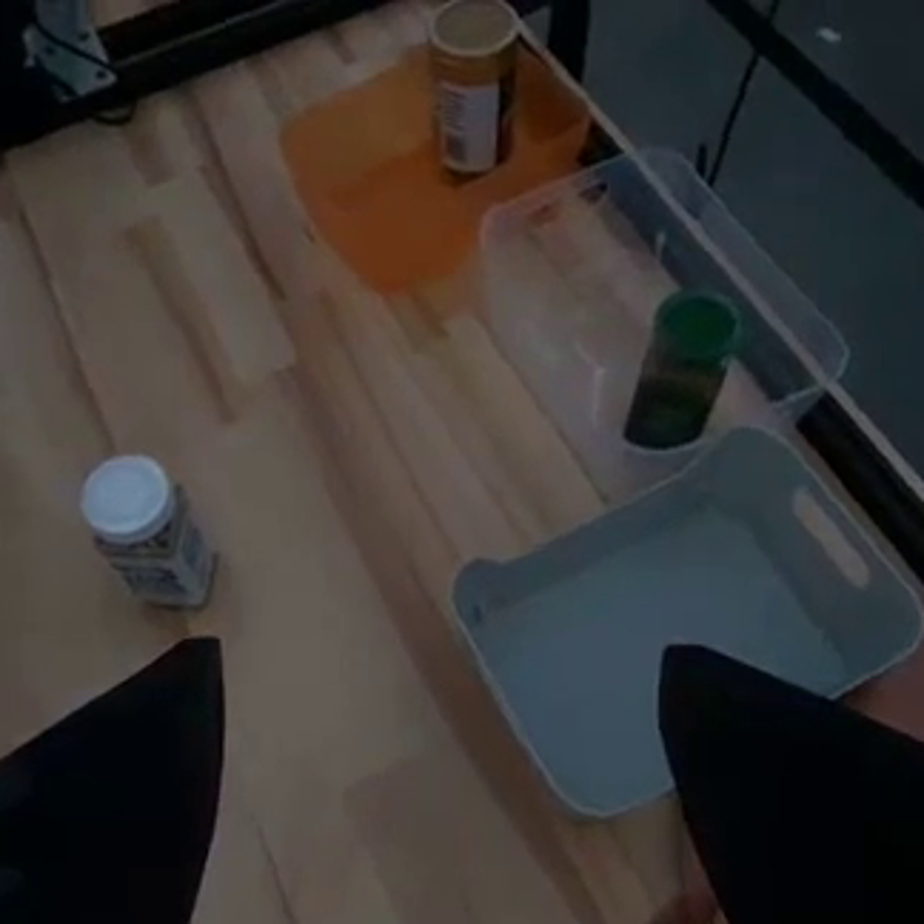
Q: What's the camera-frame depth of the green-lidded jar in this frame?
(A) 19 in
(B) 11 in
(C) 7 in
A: (A) 19 in
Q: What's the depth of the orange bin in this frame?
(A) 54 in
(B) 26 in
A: (B) 26 in
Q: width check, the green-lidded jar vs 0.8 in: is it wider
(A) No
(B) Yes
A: (B) Yes
